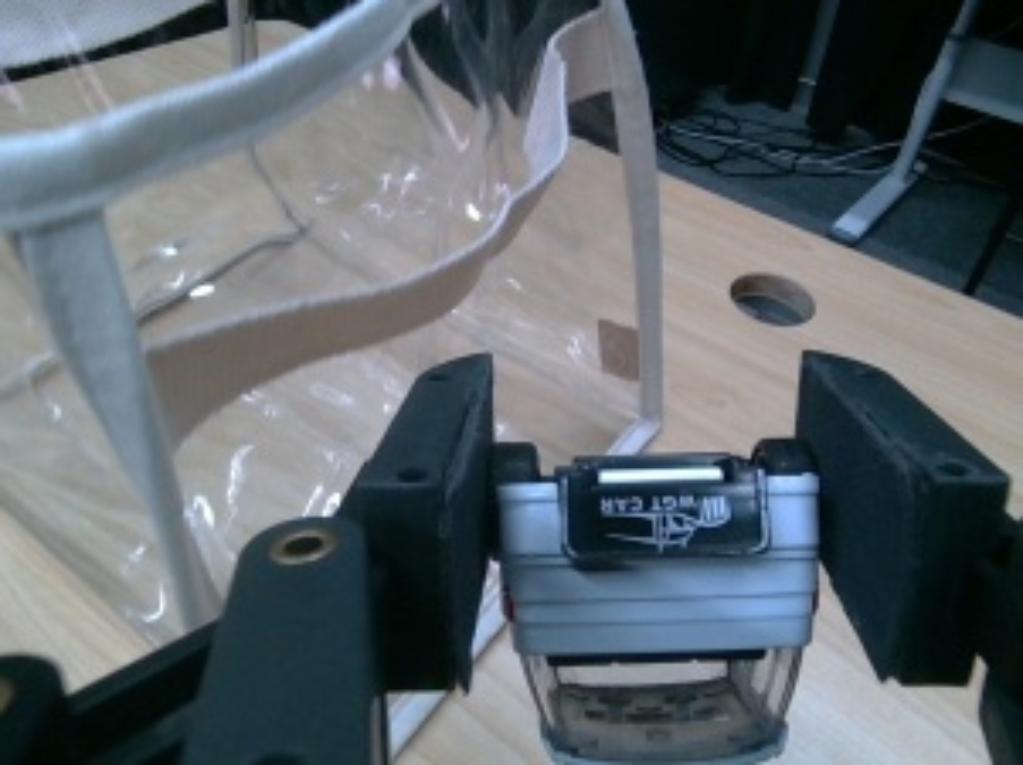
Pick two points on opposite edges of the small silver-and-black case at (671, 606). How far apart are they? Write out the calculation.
True span ~ 3.7 cm
Edges: (509, 614), (818, 600)
Apparent span = sqrt((818 - 509)**2 + (614 - 600)**2) = 309 px
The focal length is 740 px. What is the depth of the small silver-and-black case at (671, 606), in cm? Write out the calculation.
Depth = focal length * true span / apparent span = 740 * 3.7 / 309 = 8.9 cm
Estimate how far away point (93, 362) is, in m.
0.105
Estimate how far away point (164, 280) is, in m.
0.385
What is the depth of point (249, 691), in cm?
5.1
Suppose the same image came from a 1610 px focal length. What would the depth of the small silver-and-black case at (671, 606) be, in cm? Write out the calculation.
Depth = focal length * true span / apparent span = 1610 * 3.7 / 309 = 19.3 cm
